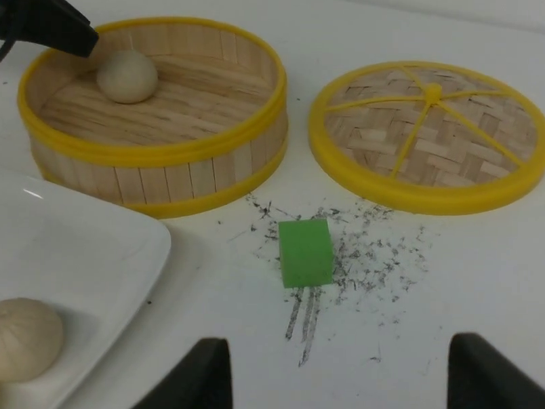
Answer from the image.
<question>Between the surface at <78, 108> and the surface at <230, 328>, what's closest to the camera?</question>
<answer>Of the surface at <78, 108> and the surface at <230, 328>, the camera is closer to the surface at <230, 328>.</answer>
<question>Checking: how far is the surface at <78, 108> from the surface at <191, 239>? Give it in centimetres.</question>
<answer>Straight-line distance, the surface at <78, 108> to the surface at <191, 239>: 18.1 cm.</answer>
<question>I want to know how far the surface at <191, 1> is from the camera. Give it in centimetres.</question>
<answer>The distance from the camera to the surface at <191, 1> is 79.7 cm.</answer>
<question>Find the distance between the surface at <351, 181> and the camera. Give it in centimetres.</question>
<answer>The distance from the camera to the surface at <351, 181> is 51.0 cm.</answer>
<question>between the surface at <202, 64> and the surface at <502, 344> which is further from camera</question>
<answer>In terms of distance to the camera, between the surface at <202, 64> and the surface at <502, 344> the larger belongs to the surface at <202, 64>.</answer>
<question>Guess how far the surface at <191, 239> is from the lens. Give it in centimetres.</question>
<answer>The surface at <191, 239> has a depth from the camera of 48.0 cm.</answer>
<question>What's the 3D distance the surface at <230, 328> to the surface at <351, 181>? Give it in centimetres.</question>
<answer>The distance from the surface at <230, 328> to the surface at <351, 181> is 17.0 cm.</answer>
